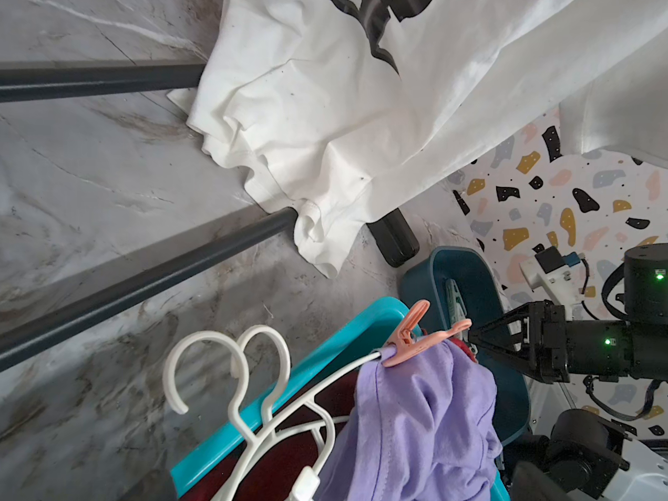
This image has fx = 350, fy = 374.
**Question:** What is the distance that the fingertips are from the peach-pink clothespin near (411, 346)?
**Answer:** 7.0 in

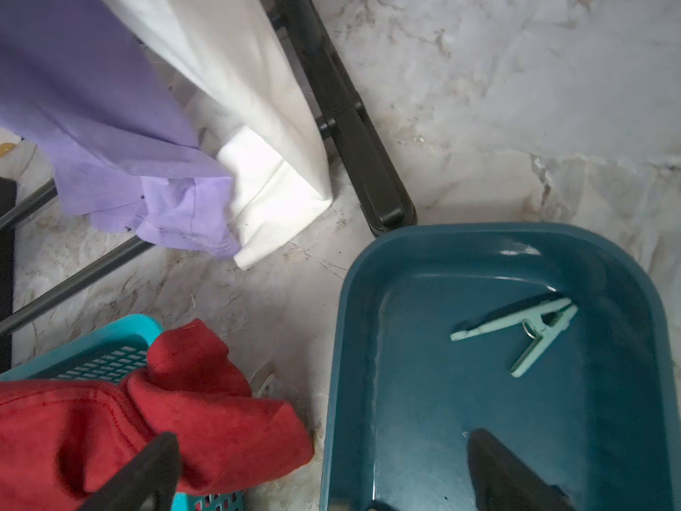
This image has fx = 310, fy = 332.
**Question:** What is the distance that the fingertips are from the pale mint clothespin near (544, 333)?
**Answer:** 7.2 in

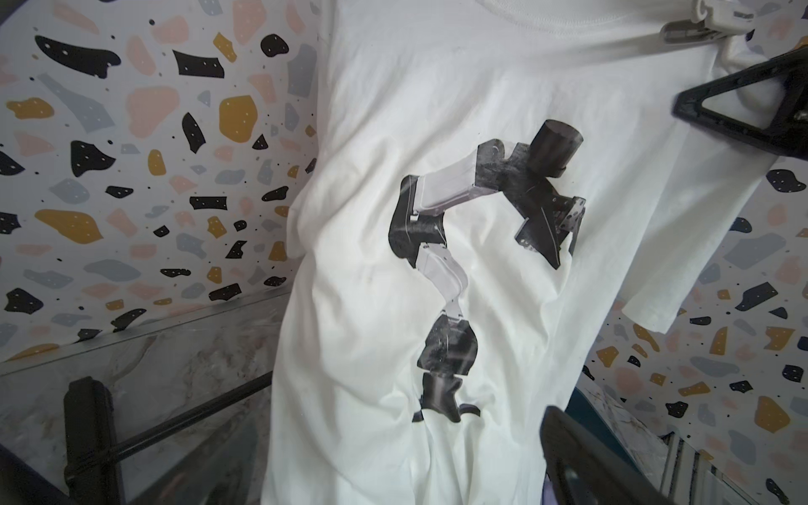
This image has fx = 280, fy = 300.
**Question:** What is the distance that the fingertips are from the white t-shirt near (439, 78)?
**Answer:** 10.8 in

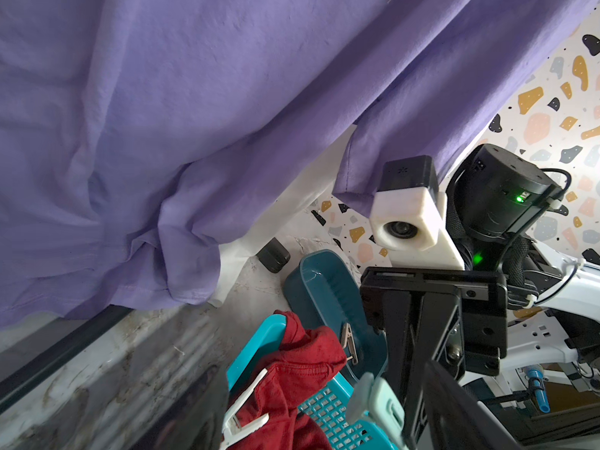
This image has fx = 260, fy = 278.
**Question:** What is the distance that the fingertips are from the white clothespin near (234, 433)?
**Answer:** 7.5 in

